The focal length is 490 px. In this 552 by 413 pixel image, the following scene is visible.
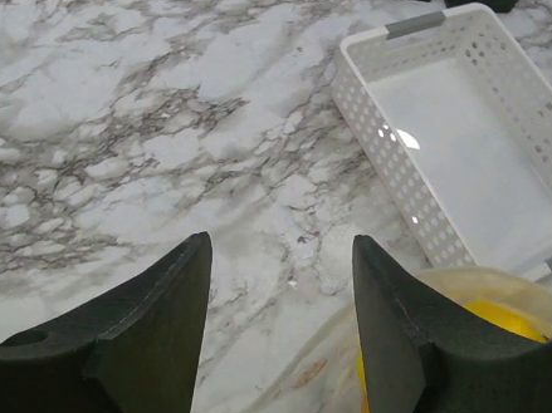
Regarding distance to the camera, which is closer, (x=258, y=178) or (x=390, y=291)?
(x=390, y=291)

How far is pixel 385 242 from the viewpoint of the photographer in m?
0.508

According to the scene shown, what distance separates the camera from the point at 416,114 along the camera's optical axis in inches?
22.72

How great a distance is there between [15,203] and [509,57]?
21.52 inches

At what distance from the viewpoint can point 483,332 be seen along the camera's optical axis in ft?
0.248

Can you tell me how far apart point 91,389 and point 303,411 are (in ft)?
1.317

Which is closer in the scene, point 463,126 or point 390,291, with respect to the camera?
point 390,291

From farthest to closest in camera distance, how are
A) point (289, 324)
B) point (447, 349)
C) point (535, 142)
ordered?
point (535, 142) → point (289, 324) → point (447, 349)

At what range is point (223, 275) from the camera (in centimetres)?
47.1

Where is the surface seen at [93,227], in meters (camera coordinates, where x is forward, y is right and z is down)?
(0.471, -0.170, 0.020)

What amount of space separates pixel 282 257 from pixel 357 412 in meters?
0.155

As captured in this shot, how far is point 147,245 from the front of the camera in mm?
472

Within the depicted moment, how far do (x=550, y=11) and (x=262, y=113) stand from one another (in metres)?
0.486

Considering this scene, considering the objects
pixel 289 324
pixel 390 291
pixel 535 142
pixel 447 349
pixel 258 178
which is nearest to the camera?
pixel 447 349

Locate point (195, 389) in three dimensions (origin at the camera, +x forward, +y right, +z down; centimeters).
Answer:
(42.9, -6.8, 15.6)

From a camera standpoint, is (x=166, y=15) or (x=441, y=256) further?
(x=166, y=15)

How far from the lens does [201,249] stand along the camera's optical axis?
137mm

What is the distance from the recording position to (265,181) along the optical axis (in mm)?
516

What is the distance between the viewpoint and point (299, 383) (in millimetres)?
443

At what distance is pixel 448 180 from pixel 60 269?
40.7 cm

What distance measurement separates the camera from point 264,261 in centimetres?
48.2

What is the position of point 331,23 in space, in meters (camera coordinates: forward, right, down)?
(0.620, 0.071, -0.236)

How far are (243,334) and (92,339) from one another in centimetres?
39.0
